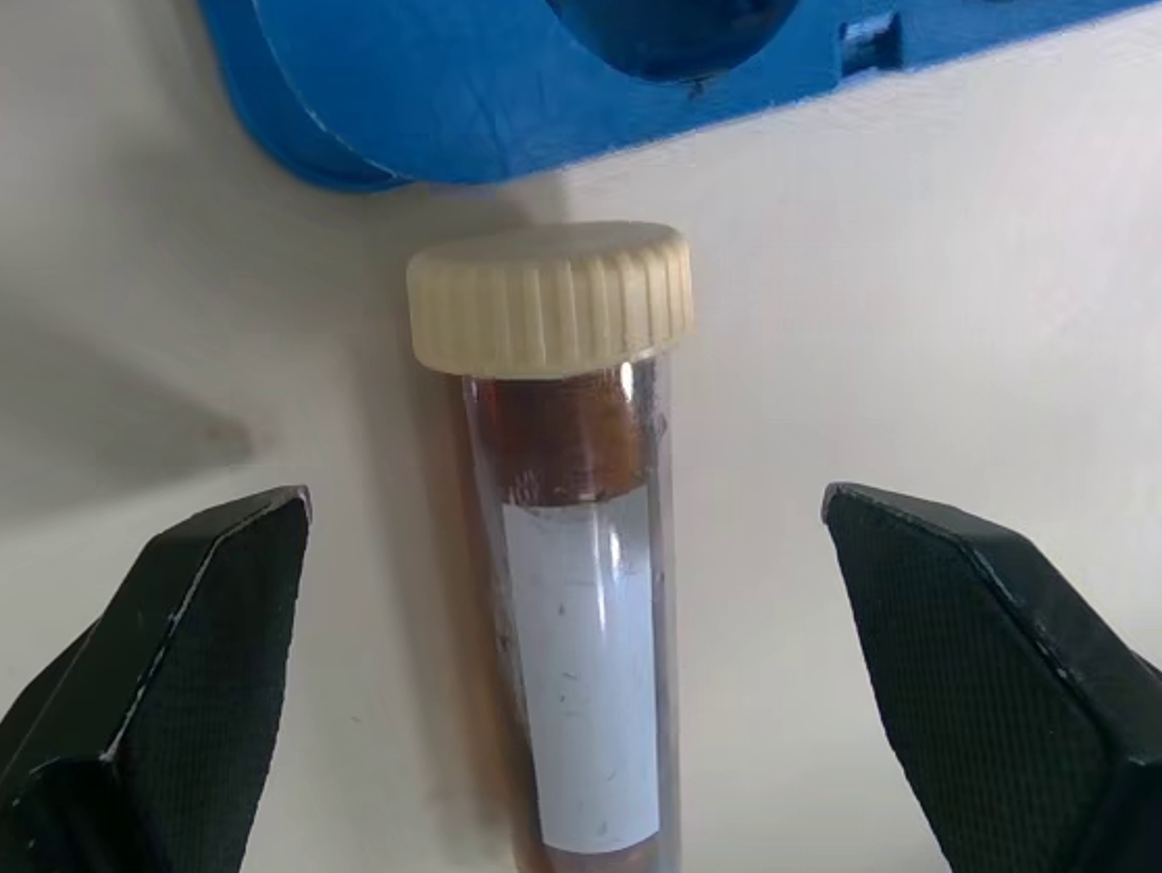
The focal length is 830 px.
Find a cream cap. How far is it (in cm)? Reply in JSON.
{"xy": [548, 298], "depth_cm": 9.6}
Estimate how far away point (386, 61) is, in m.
0.07
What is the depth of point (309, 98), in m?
0.07
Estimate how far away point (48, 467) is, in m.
0.11
